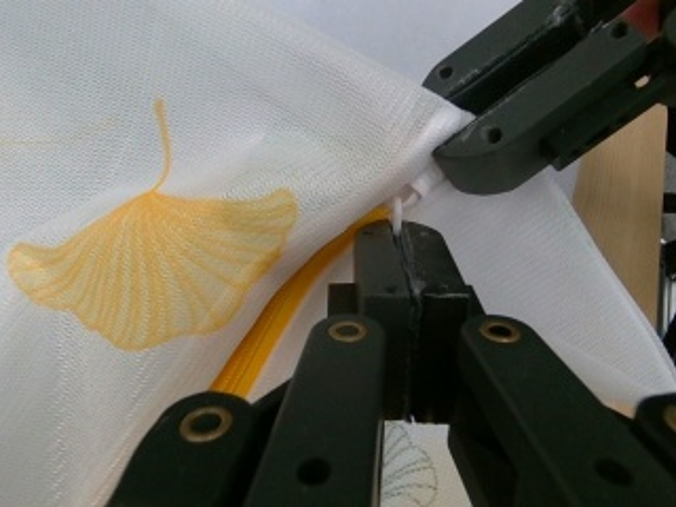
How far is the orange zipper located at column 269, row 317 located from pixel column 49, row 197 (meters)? About 0.056 m.
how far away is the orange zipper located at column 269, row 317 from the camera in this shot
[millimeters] About 112 mm.
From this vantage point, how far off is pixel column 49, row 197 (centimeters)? About 10.4 cm.
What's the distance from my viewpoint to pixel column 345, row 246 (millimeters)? About 121 mm.
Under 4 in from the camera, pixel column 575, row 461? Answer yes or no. Yes.
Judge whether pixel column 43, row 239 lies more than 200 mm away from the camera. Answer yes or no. No.
